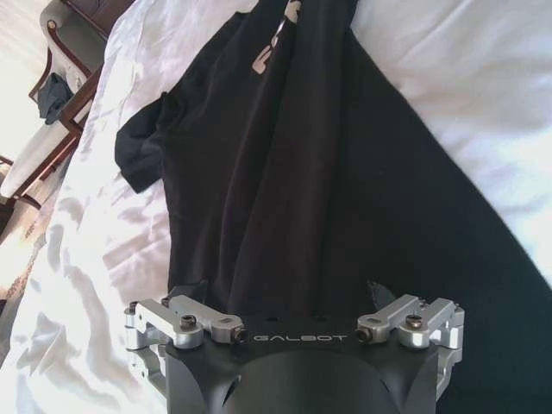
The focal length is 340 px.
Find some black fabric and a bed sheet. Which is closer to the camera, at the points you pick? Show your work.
Black fabric: at (54, 94), depth ≈ 294.7 cm
Bed sheet: at (468, 62), depth ≈ 24.0 cm
Compare the depths: 24.0 < 294.7
Answer: bed sheet
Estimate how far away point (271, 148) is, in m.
0.32
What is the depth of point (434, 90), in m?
0.25
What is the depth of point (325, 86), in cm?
29.7
